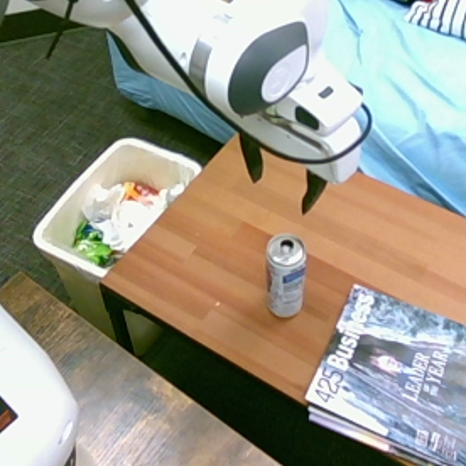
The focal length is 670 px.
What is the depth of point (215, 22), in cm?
61.3
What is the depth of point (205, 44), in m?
0.610
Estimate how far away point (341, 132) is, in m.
0.721
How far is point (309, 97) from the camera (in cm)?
70.9
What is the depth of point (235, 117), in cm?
83.7
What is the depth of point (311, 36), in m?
0.672
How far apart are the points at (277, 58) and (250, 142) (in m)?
0.263
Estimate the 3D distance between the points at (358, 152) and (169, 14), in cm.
26.8
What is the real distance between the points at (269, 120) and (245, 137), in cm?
7.7
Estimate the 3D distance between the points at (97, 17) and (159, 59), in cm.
21.4
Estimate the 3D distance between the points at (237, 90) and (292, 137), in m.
0.184
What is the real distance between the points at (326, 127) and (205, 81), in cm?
15.2
